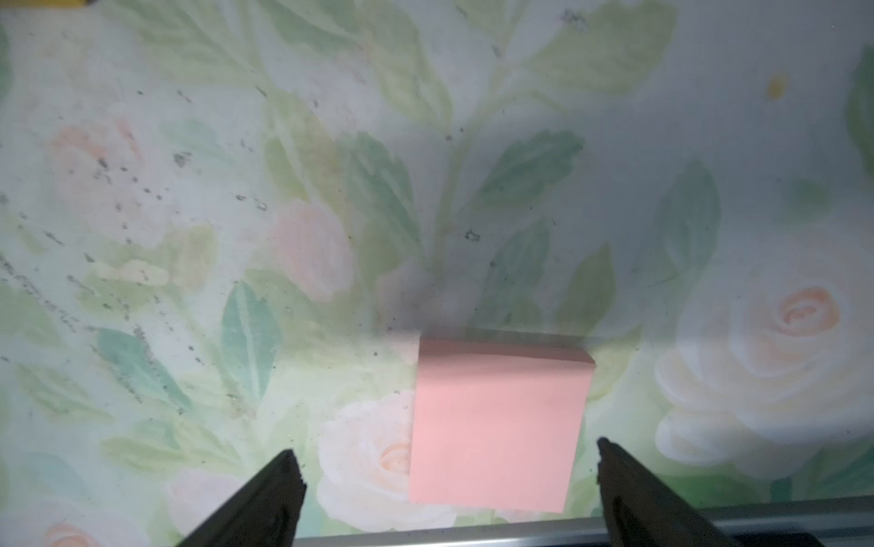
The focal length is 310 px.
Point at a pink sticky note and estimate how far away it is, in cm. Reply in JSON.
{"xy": [499, 405], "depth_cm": 13.7}
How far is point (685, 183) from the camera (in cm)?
12.5
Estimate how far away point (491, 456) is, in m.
0.144
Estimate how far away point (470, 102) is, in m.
0.115
